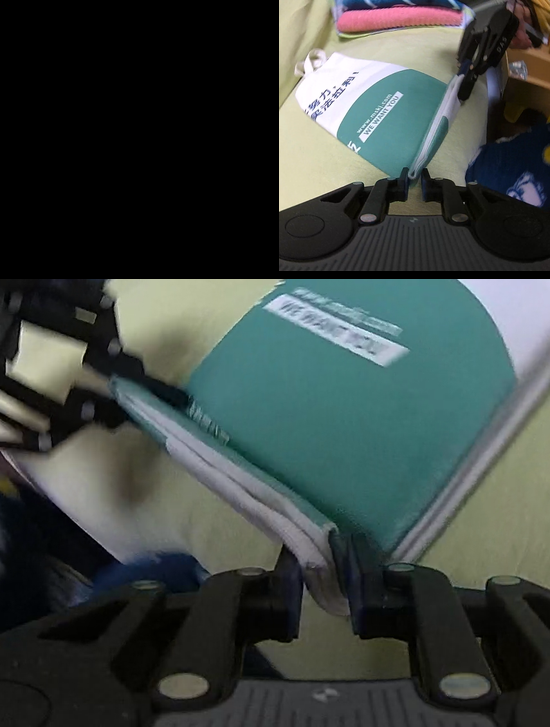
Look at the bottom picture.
(1) I wonder if the spot at <461, 357> is further away from the camera than the spot at <423, 602>.
Solution: Yes
(2) Could you work out the distance between the spot at <523, 358> and the spot at <526, 478>? No need to be exact. Write numbers in words.
Solution: Sixty-one millimetres
(3) At what distance from the camera does the spot at <433, 497> appear? No need to be exact. Write numbers in words.
Solution: Two hundred nine millimetres
(4) Tell me the distance between the camera and the spot at <403, 591>. No need to be exact. Write numbers in words.
Solution: Ninety-eight millimetres
(5) Give the depth of the spot at <523, 358> relative to the camera. No need to be exact. Write numbers in words.
Solution: Two hundred ten millimetres
